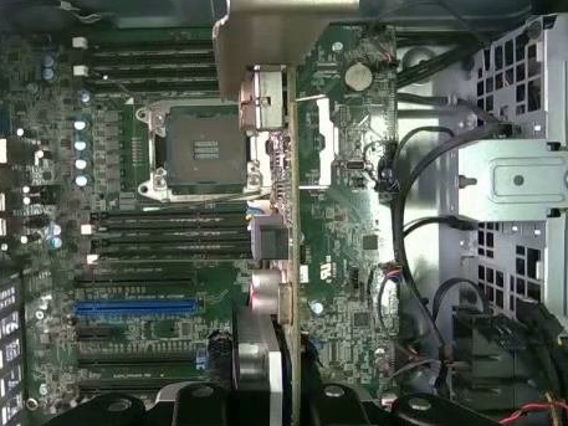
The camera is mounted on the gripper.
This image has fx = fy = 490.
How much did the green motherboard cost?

Can't tell from the photo.

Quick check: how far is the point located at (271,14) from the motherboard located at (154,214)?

Approximately 28.2 cm.

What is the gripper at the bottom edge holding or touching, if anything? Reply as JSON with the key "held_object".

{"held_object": "circuit board seen edge-on"}

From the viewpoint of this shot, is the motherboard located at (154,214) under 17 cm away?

no

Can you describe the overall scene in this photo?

The photo looks down into an open computer case with a large green motherboard, memory slots, a processor socket and a blue expansion slot. A circuit board seen edge-on runs down the middle, above the motherboard. Black cables and perforated metal parts are on the right, and dark gripper parts show at the bottom.

